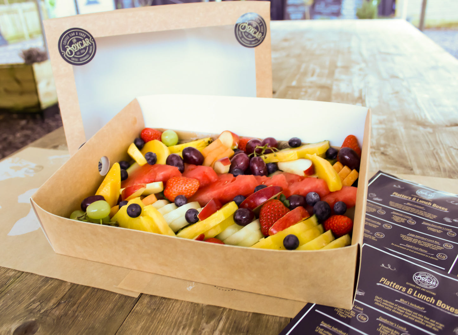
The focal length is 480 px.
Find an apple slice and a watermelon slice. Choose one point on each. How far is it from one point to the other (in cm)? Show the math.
Apple slice: pixel (289, 220), depth ≈ 52.2 cm
Watermelon slice: pixel (151, 174), depth ≈ 65.6 cm
Offset across the image ≈ 17.7 cm
Depth offset = 65.6 - 52.2 = 13.4 cm
Straight-line distance = √(offset across the image² + depth offset²) = √(17.7² + 13.4²) = 22.2 cm
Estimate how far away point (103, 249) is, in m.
0.502
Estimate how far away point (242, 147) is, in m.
0.731
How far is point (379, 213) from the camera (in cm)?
58.2
